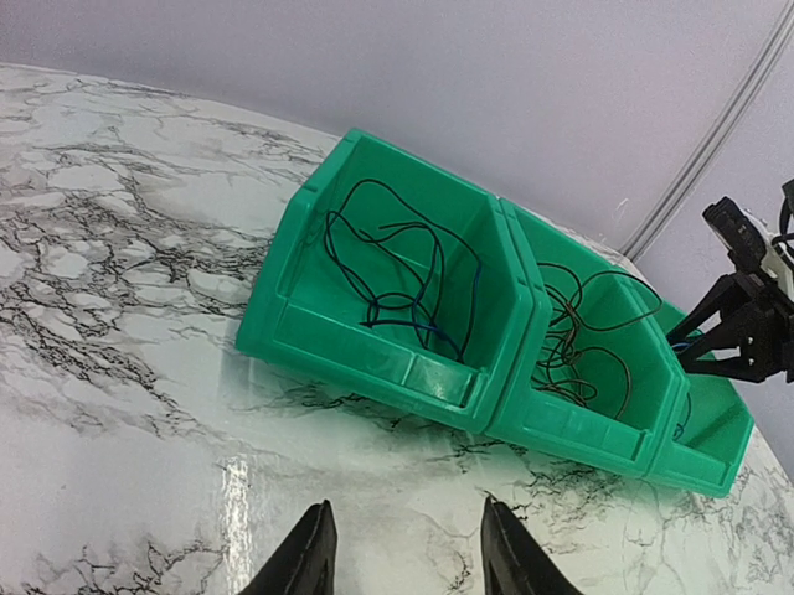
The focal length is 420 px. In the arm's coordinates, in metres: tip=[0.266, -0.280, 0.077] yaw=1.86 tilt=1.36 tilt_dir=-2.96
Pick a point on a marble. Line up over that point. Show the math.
Marble: at (164, 458)
Going straight down, the gripper lands at: (324, 580)
Offset right in the image ≈ -0.071 m
Offset up in the image ≈ 0.033 m
Image right, in the arm's axes = (cos(yaw), sin(yaw)) = (cos(1.86), sin(1.86)) = (-0.285, 0.958)
Image up, in the arm's axes = (-sin(yaw), cos(yaw)) = (-0.958, -0.285)
Move = offset right × image right + offset up × image up = -0.071 × (-0.285, 0.958) + 0.033 × (-0.958, -0.285) = (-0.011, -0.077) m
New position = tip + move = (0.266, -0.280) + (-0.011, -0.077) = (0.255, -0.357) m
Length of the move = √((-0.011)² + (-0.077)²) = 0.078 m
Already lined up (within 0.02 m)? 0.078 ≥ 0.02, so no
